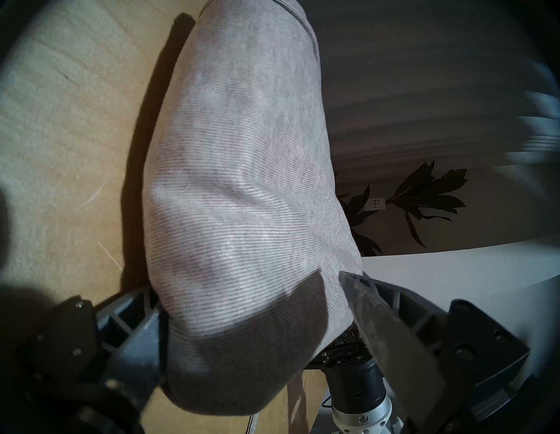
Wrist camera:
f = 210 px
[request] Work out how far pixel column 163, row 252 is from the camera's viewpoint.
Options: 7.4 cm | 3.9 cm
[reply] 7.4 cm
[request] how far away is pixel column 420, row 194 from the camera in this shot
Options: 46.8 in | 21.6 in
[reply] 46.8 in
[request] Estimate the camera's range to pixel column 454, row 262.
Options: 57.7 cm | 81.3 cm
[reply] 81.3 cm
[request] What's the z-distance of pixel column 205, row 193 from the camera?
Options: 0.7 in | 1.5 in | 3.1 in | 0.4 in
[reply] 3.1 in
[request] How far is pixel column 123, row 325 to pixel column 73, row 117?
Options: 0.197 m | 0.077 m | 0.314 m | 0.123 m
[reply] 0.077 m
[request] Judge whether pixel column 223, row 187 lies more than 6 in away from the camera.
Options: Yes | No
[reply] No
